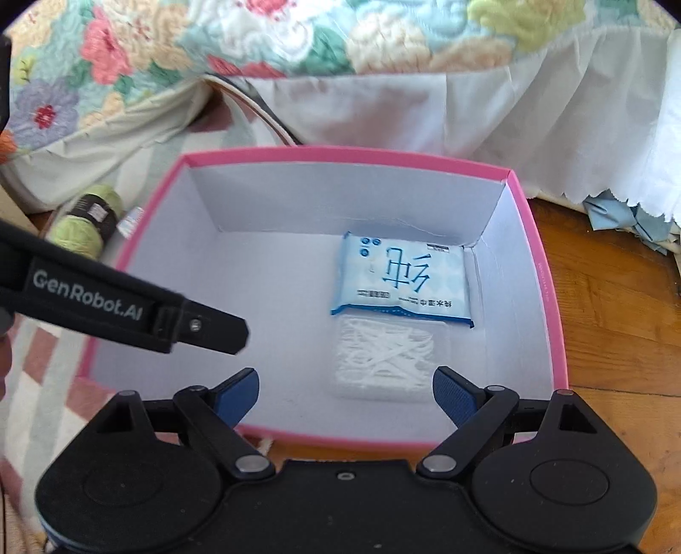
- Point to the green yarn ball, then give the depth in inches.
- (87,222), 11.2 in
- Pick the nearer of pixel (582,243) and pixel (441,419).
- pixel (441,419)
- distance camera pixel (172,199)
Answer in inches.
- about 9.1 in
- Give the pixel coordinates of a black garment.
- not in the image
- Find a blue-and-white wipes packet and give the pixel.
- (404,281)
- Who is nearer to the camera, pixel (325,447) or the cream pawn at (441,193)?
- not visible
